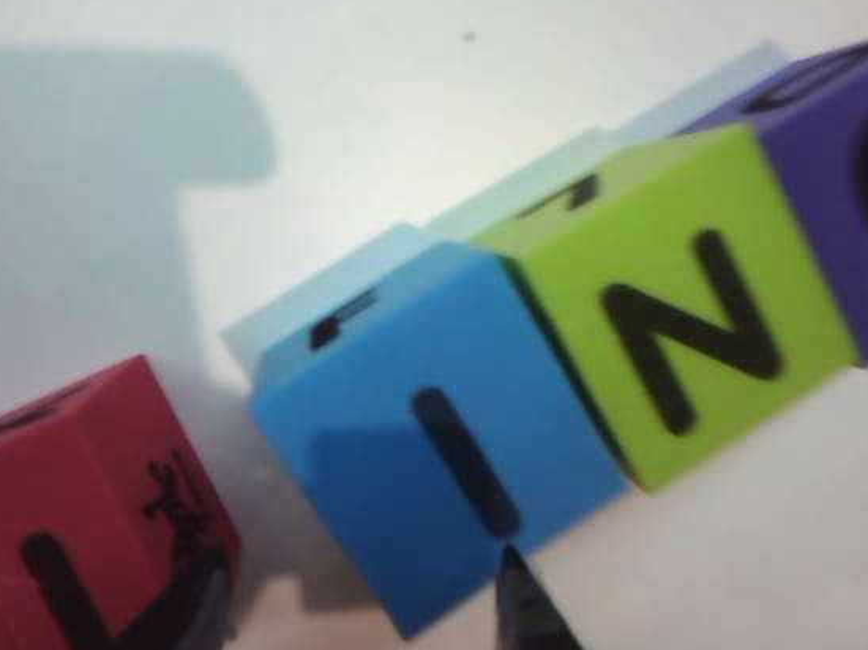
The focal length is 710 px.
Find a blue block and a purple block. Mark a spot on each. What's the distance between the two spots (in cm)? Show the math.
Blue block: at (423, 414), depth ≈ 12.1 cm
Purple block: at (837, 119), depth ≈ 13.0 cm
Offset in the image plane ≈ 9.1 cm
Depth offset = 13.0 − 12.1 = 0.9 cm
Total distance = √(offset in the image plane² + depth offset²) = √(9.1² + 0.9²) = 9.1 cm
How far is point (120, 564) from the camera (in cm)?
11.4
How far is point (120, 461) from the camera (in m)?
0.12
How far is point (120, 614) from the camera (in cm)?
11.5
